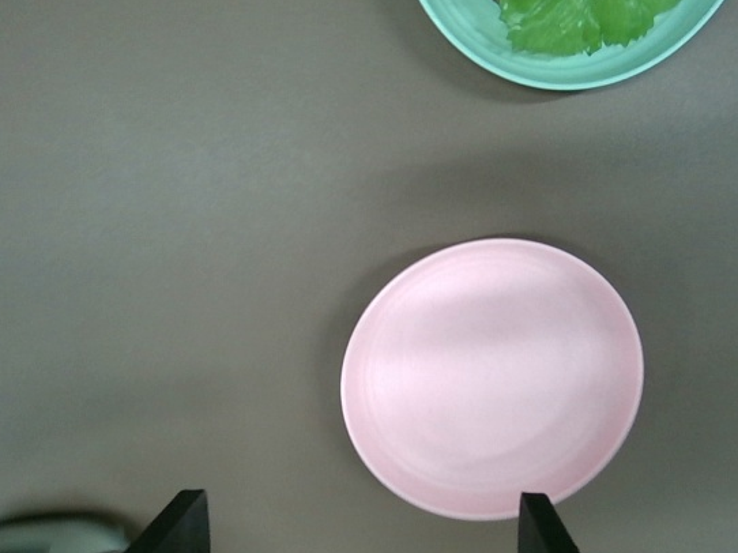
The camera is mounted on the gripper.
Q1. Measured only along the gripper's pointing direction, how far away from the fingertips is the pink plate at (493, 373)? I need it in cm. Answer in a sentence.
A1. Looking down the gripper's axis, the fingertips are behind the pink plate at (493, 373) by 20.6 cm.

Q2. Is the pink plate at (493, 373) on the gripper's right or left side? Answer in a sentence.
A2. Aligning the TCP with the pink plate at (493, 373) requires a shift to the right.

